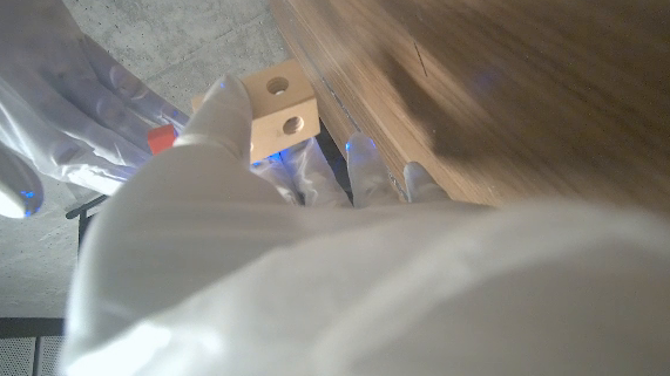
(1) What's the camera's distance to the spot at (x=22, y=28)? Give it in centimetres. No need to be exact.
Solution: 14 cm
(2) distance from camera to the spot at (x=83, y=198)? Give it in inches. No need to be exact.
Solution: 33 in
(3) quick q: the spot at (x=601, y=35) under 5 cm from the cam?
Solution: no
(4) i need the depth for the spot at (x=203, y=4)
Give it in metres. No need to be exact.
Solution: 0.61 m
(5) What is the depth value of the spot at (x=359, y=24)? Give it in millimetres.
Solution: 228 mm
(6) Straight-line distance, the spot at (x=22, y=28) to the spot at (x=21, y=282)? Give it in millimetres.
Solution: 1415 mm
